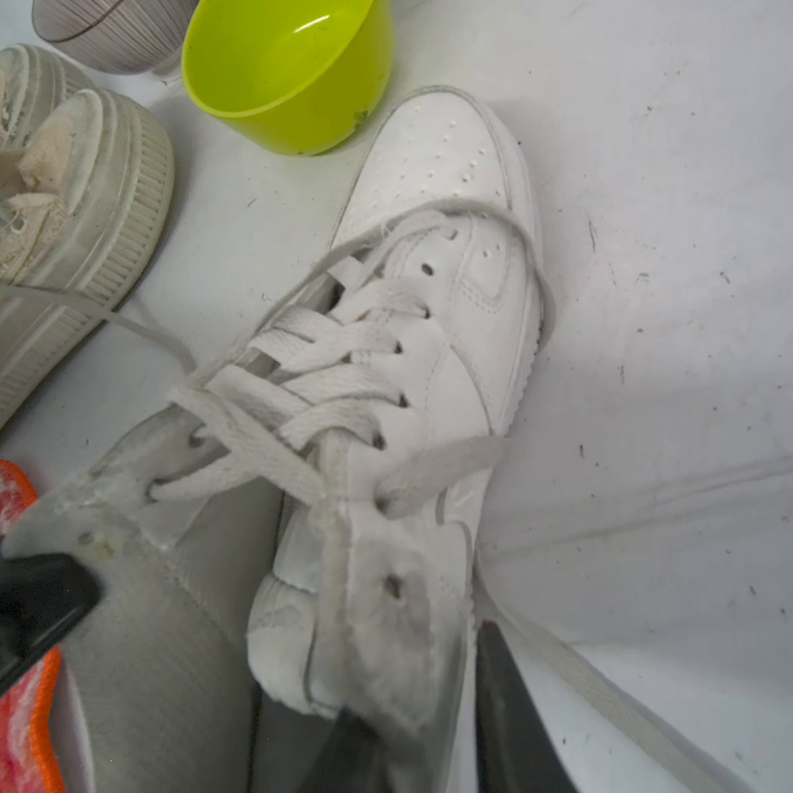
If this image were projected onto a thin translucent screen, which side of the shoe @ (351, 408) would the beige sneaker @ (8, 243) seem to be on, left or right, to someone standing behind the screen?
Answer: right
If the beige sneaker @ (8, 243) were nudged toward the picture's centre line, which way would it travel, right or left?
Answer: right
